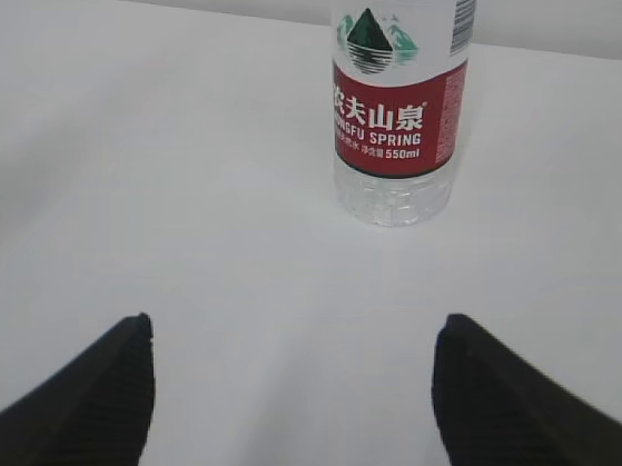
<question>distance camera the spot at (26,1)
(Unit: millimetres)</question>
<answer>The depth is 590 mm.</answer>
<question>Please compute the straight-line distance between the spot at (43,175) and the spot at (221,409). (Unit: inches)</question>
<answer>About 8.6 in.</answer>
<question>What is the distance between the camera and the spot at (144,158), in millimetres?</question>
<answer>It's about 360 mm away.</answer>
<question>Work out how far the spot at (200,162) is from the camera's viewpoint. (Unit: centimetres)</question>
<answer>The depth is 35.3 cm.</answer>
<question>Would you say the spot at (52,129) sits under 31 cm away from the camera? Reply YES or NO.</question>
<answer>NO</answer>
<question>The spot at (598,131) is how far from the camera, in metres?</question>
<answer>It's roughly 0.354 m from the lens.</answer>
